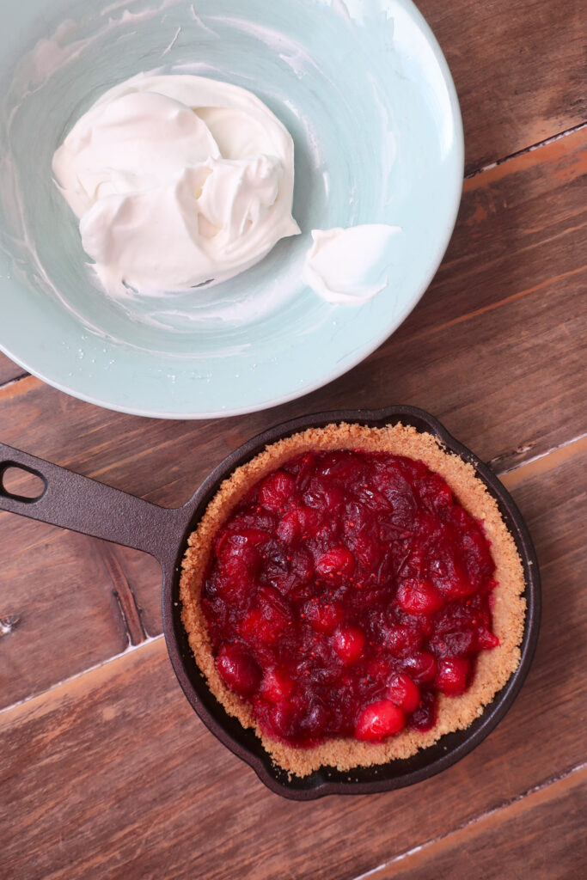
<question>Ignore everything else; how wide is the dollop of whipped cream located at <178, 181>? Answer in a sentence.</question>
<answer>In reality, the dollop of whipped cream located at <178, 181> is 9.4 cm wide.</answer>
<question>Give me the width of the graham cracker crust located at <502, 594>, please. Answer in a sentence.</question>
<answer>For the graham cracker crust located at <502, 594>, the width is 14.2 cm.</answer>
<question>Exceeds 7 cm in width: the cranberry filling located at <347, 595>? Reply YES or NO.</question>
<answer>YES.</answer>
